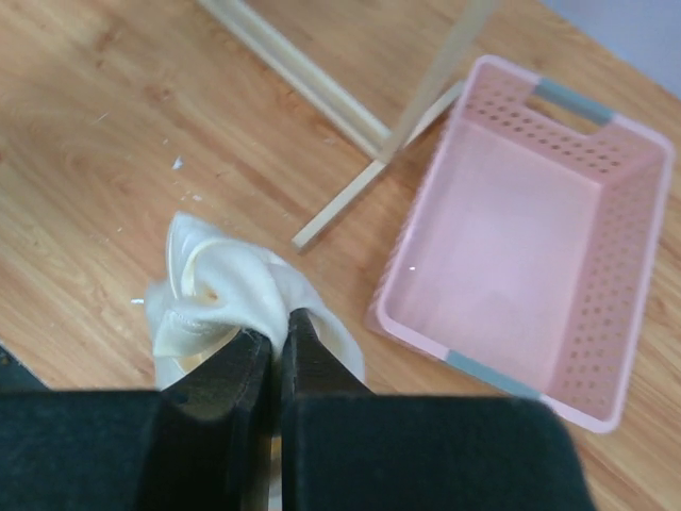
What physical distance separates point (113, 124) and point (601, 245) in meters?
0.511

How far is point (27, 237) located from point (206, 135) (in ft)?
0.642

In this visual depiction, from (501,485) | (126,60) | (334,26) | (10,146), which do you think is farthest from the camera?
(334,26)

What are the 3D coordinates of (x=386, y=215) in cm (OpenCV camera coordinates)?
(4.6, -4.1, 47.5)

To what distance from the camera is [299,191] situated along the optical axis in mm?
463

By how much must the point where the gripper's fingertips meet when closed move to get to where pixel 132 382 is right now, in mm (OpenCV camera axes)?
(-161, 91, 232)

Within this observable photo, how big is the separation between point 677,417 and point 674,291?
131mm

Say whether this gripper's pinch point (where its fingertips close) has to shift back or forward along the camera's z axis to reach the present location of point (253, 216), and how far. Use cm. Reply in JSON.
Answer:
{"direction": "forward", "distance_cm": 29.7}

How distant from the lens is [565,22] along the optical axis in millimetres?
603

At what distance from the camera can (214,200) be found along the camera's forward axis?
441 mm

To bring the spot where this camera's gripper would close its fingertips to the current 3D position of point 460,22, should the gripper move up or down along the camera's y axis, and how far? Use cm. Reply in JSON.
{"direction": "up", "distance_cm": 16.8}

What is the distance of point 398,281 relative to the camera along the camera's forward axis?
45.4 centimetres

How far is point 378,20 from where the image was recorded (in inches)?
21.51

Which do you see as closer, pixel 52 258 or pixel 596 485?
pixel 52 258

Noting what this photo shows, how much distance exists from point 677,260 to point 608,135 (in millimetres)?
170

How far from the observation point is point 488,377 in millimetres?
358

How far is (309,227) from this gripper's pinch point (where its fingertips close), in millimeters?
284

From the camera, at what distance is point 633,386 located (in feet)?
1.562

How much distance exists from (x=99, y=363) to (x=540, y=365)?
409 mm

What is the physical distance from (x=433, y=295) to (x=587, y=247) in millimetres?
184

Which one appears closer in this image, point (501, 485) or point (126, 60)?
point (501, 485)

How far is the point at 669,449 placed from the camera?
46.5cm

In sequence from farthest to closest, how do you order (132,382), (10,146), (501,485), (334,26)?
1. (334,26)
2. (10,146)
3. (132,382)
4. (501,485)

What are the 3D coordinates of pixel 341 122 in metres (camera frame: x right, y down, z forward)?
(0.000, -0.137, 0.475)

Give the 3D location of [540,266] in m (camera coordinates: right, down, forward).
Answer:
(0.205, 0.011, 0.491)

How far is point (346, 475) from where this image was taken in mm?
30

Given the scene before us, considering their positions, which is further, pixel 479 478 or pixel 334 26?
pixel 334 26
